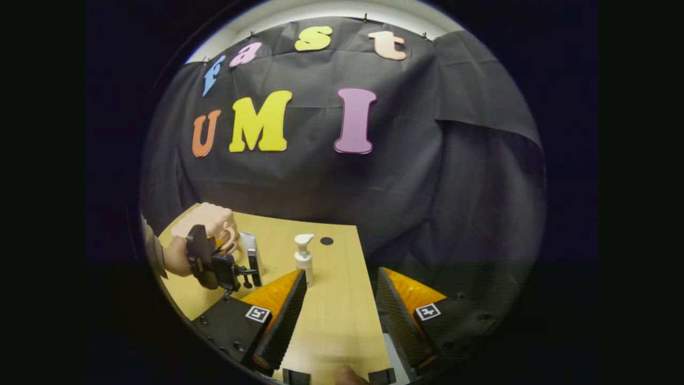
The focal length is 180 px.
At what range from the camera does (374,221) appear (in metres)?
0.88

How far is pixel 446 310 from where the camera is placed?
0.07 meters

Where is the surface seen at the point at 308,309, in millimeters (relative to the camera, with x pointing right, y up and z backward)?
(-87, -309, -394)

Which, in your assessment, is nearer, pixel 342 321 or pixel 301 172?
pixel 342 321

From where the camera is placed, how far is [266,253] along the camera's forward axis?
1.971 feet

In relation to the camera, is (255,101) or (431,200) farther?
(431,200)

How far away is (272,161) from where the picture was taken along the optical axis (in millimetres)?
737

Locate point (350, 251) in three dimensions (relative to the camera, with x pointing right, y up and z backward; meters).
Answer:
(0.040, -0.192, -0.678)

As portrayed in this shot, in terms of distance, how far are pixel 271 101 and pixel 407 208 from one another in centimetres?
90.3

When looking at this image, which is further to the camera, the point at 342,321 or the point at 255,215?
the point at 255,215

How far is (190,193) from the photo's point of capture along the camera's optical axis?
726 millimetres

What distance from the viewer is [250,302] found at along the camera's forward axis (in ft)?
0.29

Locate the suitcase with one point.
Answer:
(206,221)

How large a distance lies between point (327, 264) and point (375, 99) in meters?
0.80

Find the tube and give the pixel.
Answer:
(251,251)

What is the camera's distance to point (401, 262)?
1022mm

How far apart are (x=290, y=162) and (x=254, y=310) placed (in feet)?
2.45

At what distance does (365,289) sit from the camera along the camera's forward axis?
493 millimetres

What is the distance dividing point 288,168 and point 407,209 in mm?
627
